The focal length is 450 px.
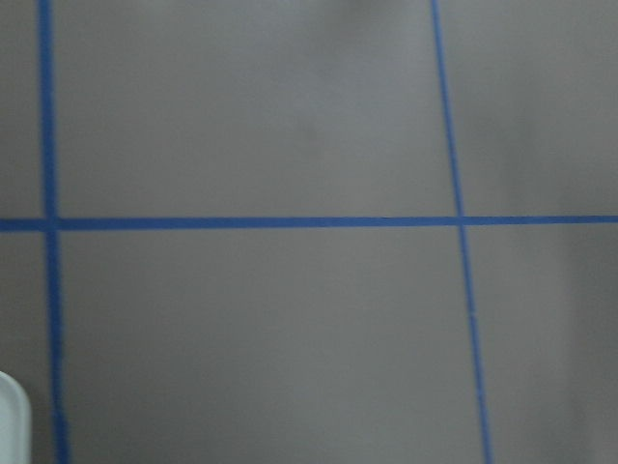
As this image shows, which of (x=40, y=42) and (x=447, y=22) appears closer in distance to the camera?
(x=40, y=42)

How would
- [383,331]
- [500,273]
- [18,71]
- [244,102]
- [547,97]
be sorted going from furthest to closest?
[547,97] > [500,273] > [383,331] > [244,102] > [18,71]

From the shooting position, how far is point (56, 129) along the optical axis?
34.8 centimetres

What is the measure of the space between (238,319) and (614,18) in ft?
2.347

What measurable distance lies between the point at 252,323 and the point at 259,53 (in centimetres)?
25.1

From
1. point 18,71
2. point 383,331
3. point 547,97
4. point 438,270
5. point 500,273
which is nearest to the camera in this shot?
point 18,71

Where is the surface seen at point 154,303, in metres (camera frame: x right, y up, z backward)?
(-0.125, -0.055, -0.363)

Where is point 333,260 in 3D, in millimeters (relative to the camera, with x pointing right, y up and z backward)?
(23, -25, -433)

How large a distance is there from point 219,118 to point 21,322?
225mm

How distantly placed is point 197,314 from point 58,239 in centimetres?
12.1

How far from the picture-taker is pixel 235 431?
1.238 feet

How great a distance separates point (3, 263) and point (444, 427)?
0.425 meters

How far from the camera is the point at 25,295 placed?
328 mm

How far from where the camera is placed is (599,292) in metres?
0.585

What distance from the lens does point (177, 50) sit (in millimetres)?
393

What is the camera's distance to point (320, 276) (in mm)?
425

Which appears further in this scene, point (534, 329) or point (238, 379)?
point (534, 329)

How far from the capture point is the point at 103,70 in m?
0.366

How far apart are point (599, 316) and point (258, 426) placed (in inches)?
18.32

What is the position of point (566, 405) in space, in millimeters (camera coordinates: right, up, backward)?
(308, -205, -536)

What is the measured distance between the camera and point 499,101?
0.549 m

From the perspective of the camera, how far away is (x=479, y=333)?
1.627 feet

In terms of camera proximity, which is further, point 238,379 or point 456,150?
point 456,150
